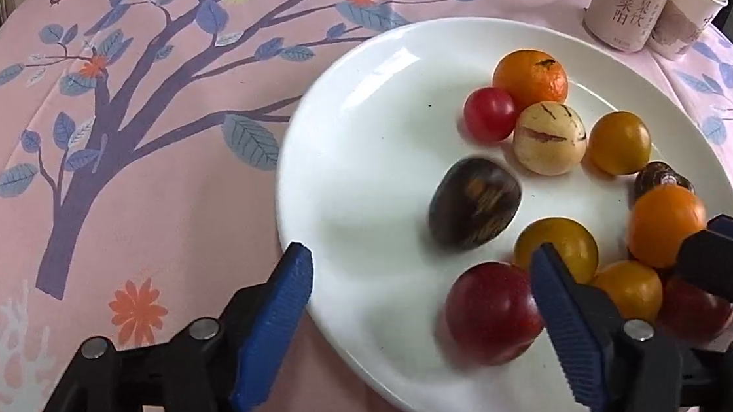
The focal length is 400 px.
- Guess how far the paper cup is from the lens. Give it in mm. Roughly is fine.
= 297
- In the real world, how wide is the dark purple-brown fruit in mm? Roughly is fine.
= 34
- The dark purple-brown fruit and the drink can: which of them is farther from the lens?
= drink can
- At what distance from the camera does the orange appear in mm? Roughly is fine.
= 143
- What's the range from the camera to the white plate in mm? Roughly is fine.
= 215
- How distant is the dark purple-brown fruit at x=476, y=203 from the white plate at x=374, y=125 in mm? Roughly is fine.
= 84
